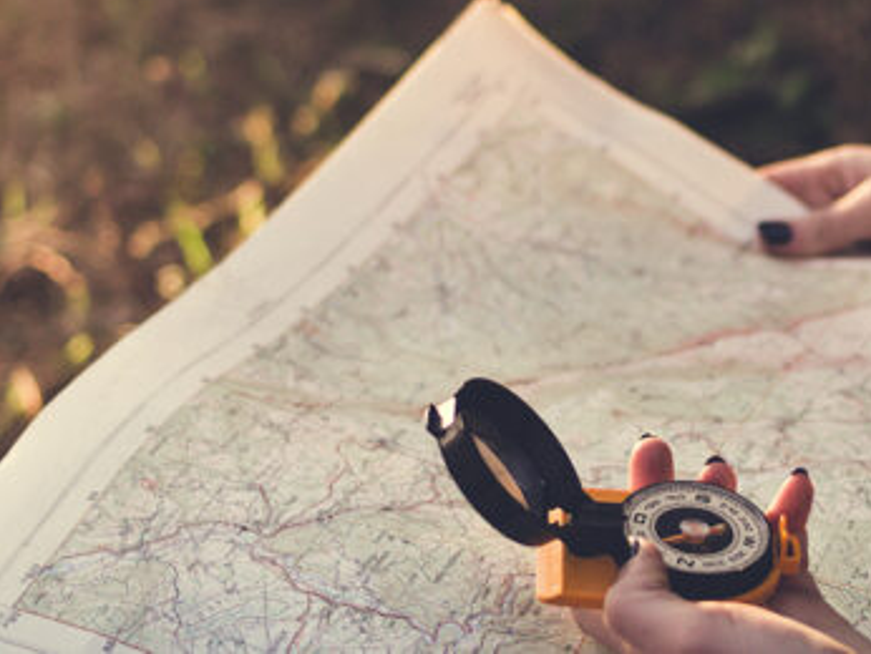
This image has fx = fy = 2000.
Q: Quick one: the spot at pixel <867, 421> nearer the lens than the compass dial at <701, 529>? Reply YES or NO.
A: NO
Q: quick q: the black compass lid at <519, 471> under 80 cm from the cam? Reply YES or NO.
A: YES
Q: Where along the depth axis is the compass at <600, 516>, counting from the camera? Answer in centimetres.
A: 57.6
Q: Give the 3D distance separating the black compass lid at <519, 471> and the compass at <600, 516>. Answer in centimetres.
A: 2.8
